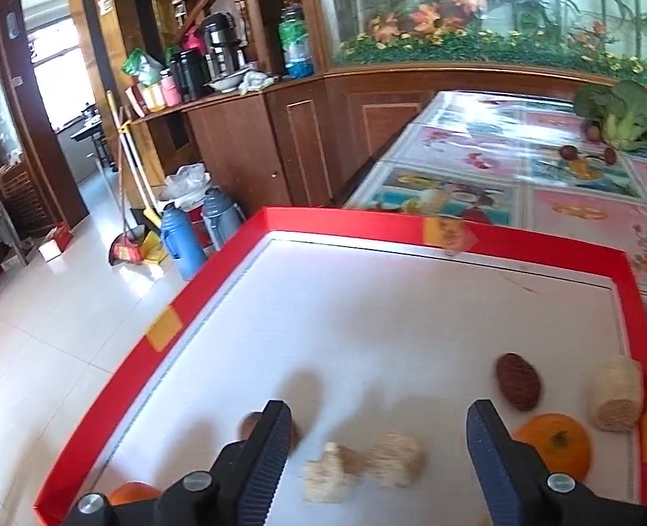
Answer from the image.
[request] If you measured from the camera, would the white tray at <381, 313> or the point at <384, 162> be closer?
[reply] The nearer one is the white tray at <381, 313>.
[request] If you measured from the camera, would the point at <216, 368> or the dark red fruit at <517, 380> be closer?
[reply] The nearer one is the dark red fruit at <517, 380>.
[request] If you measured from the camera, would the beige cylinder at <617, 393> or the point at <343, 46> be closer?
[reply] The nearer one is the beige cylinder at <617, 393>.
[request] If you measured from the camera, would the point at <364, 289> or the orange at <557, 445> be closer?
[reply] The nearer one is the orange at <557, 445>.
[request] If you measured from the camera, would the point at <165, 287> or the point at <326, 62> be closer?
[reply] The nearer one is the point at <326, 62>.
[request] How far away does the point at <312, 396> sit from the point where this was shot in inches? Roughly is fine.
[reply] Maybe 7 in.
